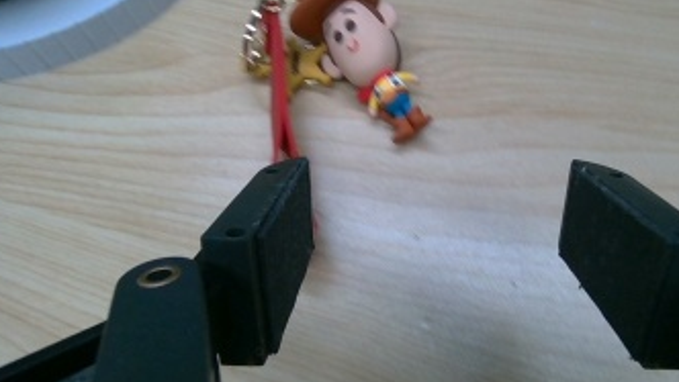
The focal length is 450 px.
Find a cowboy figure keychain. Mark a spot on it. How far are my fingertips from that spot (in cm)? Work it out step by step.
Where the fingertips would meet: at (437, 201), depth ≈ 11.2 cm
Cowboy figure keychain: at (344, 21), depth ≈ 16.6 cm
Forward = object depth − fingertip depth = 16.6 − 11.2 = 5.4 cm
Right of the fingertips ≈ -3.0 cm
Down from the fingertips ≈ -6.4 cm
Total distance = √(forward² + right² + down²) = √(5.4² + (-3.0)² + (-6.4)²) = 8.9 cm
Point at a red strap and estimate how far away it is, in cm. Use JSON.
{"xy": [281, 121], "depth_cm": 14.9}
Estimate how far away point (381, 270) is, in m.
0.140
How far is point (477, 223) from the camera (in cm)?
14.8
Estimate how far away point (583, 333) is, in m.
0.128
